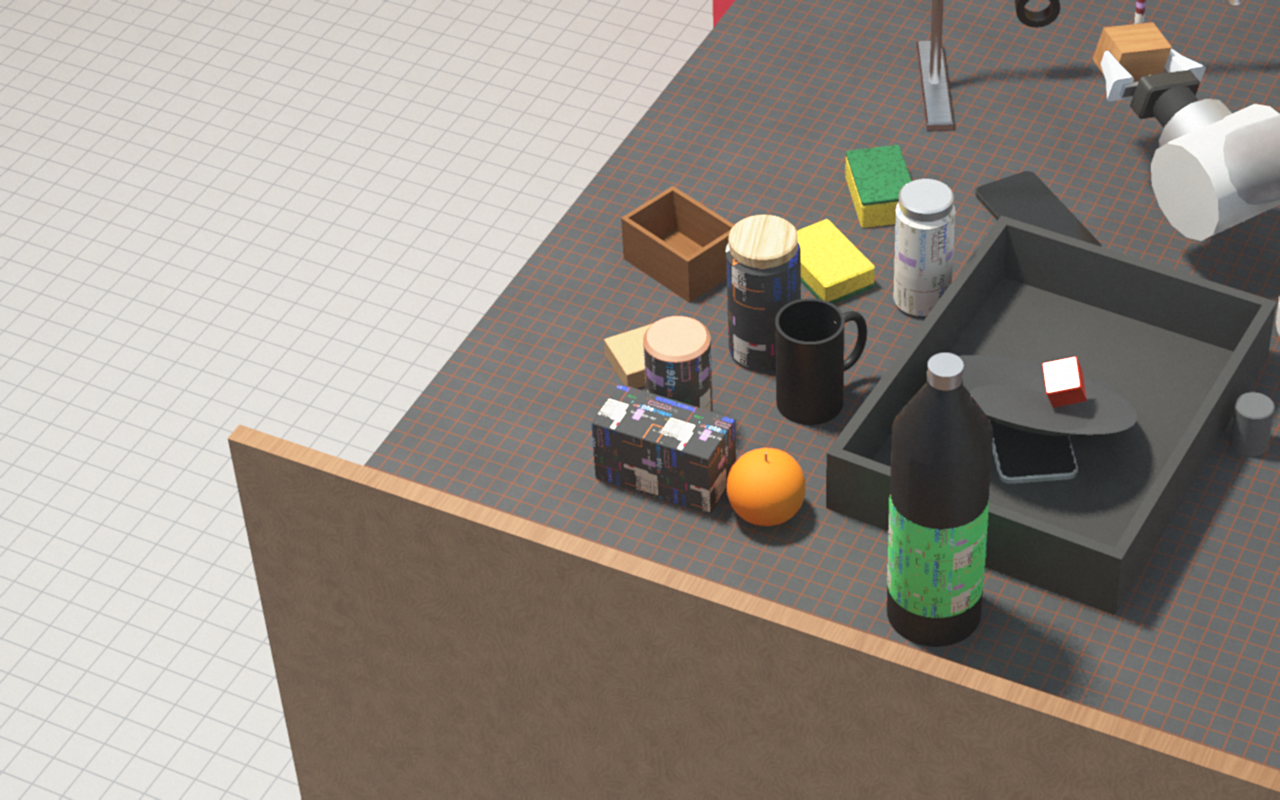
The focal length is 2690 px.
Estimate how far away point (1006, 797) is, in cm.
225.0
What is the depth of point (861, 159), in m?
2.940
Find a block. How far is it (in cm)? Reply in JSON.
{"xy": [1064, 382], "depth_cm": 261.7}
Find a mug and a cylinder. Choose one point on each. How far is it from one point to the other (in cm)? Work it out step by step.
Mug: pixel (813, 359), depth: about 263.0 cm
Cylinder: pixel (1252, 424), depth: about 260.2 cm
Gap in the image plane: about 42.8 cm
Depth gap = 263.0 - 260.2 = 2.8 cm
Straight-line distance = sqrt(gap in the image plane^2 + depth gap^2) = sqrt(42.8^2 + 2.8^2) = 42.9 cm
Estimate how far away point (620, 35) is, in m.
4.674
